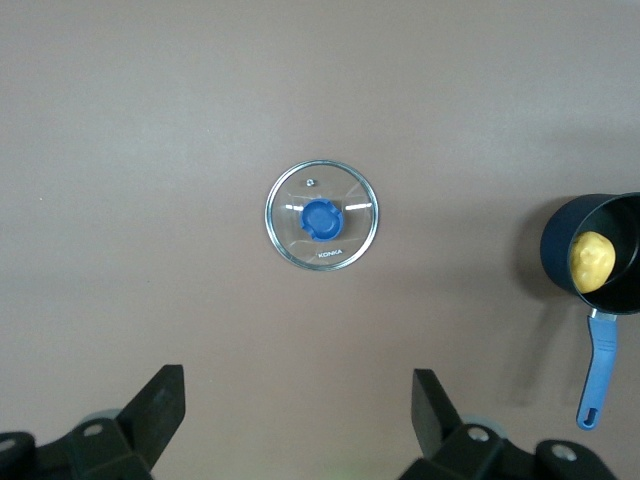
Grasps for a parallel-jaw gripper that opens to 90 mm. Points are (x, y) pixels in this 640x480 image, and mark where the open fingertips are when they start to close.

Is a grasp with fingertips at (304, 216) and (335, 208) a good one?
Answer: No

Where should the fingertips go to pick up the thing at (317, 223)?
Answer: [[293, 215], [348, 221]]

